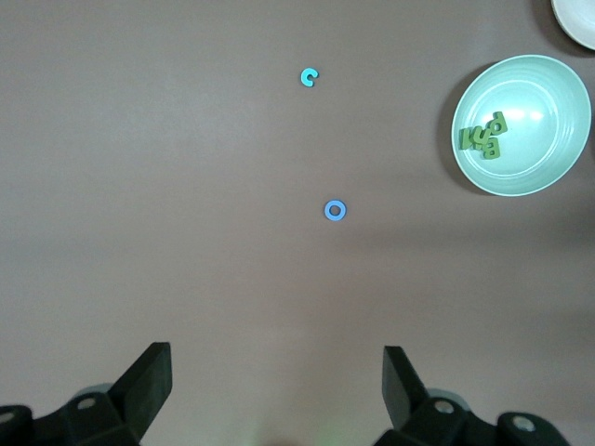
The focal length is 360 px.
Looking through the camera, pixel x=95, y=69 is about 21.0 inches away.
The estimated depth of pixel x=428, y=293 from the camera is 23.8 inches.
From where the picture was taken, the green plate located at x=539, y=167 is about 21.3 inches away.
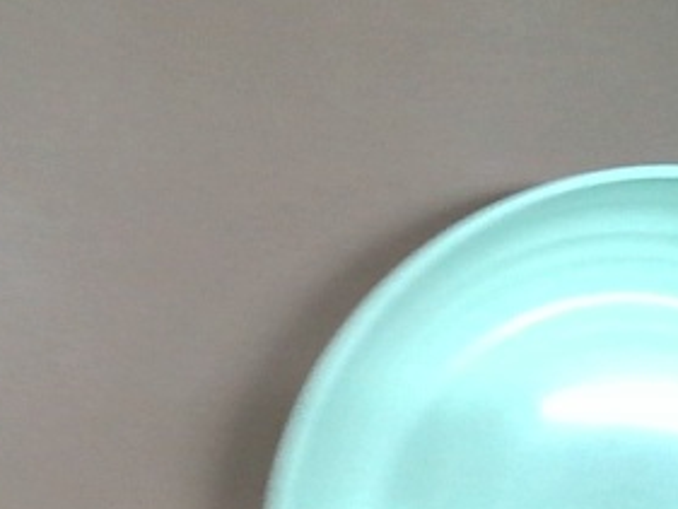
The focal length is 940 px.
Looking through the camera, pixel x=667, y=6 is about 10.8 inches away.
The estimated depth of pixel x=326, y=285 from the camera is 10.0 inches.
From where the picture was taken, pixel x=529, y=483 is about 9.8 inches away.
